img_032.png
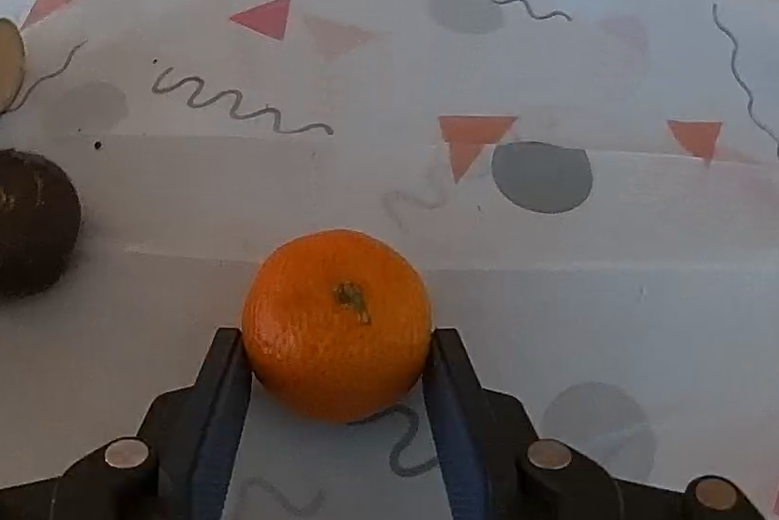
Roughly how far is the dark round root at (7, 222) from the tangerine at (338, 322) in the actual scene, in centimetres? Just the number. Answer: 8.8
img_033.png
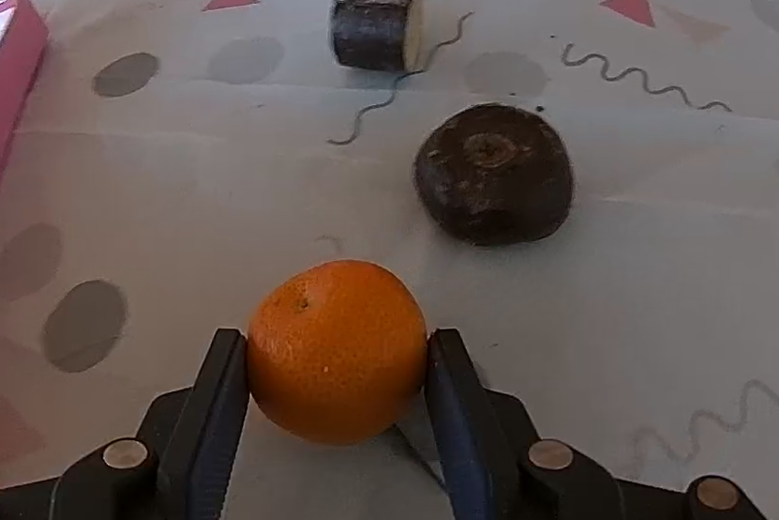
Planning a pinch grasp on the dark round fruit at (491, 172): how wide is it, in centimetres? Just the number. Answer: 4.4
